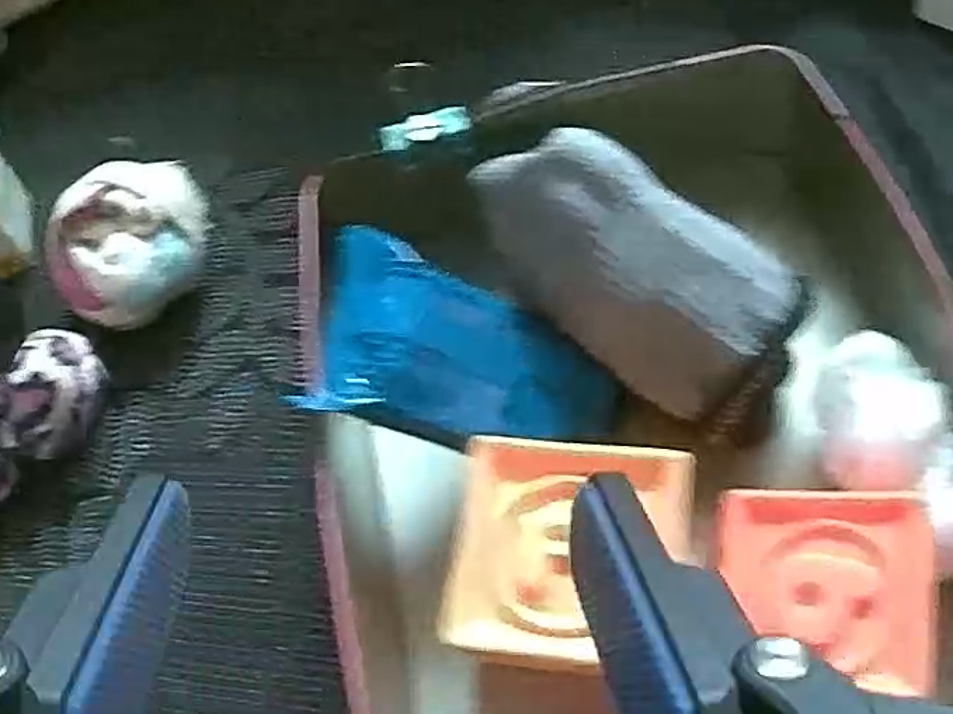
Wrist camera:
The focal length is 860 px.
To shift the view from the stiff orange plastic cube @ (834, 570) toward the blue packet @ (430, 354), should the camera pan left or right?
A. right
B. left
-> B
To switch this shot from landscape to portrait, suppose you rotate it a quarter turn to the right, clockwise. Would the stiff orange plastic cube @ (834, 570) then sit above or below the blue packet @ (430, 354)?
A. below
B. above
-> A
